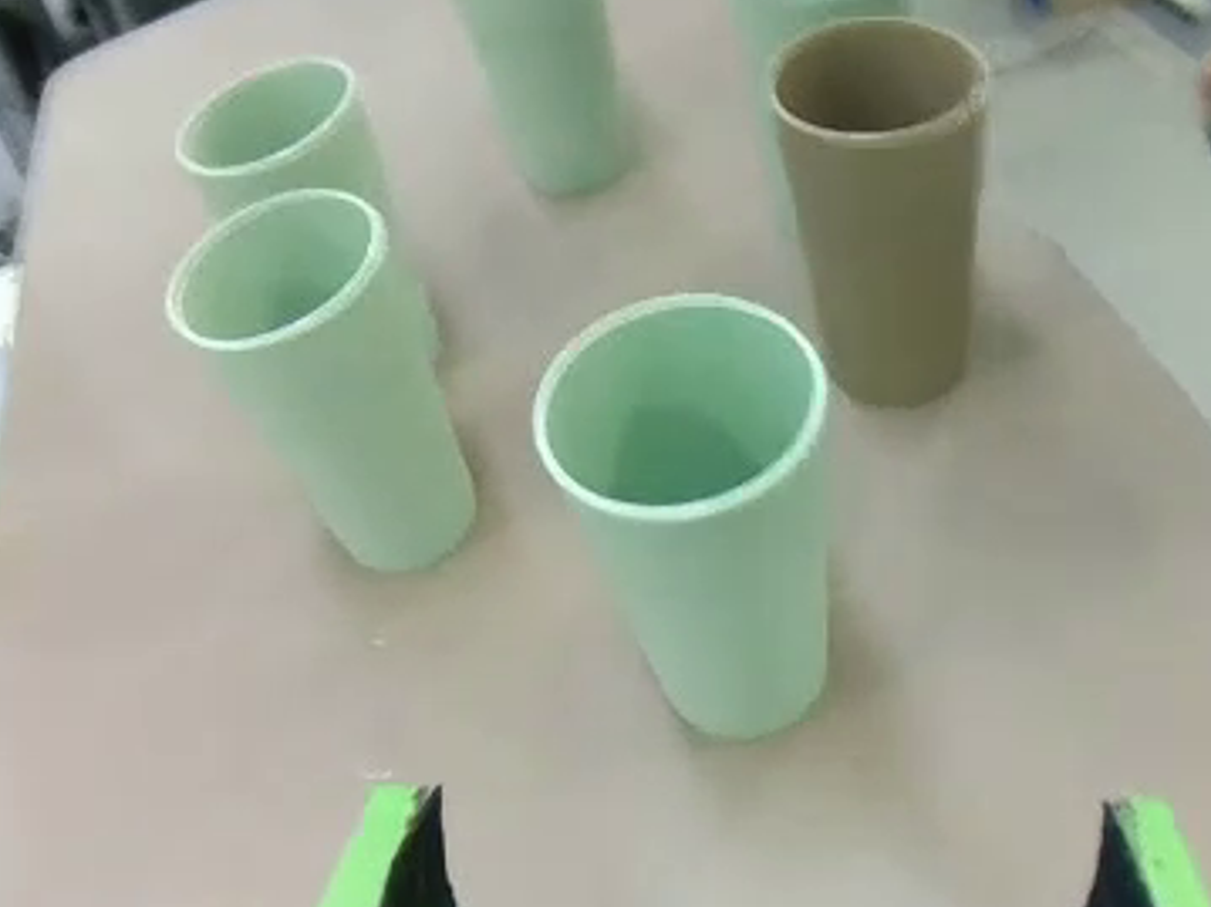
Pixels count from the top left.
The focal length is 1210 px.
**Question:** The brown cup @ (885, 92) width in meters? No need to be exact.
**Answer:** 0.07 meters

**Question:** Tell me the distance from the camera to the brown cup @ (885, 92). Use meters. No need to be exact.
**Answer:** 0.50 meters

**Question:** Depth to the mint cup @ (676, 419), please. Use meters. No need to be exact.
**Answer:** 0.42 meters

**Question:** Looking at this picture, how long is the brown cup @ (885, 92) in meters? No need to be exact.
**Answer:** 0.17 meters

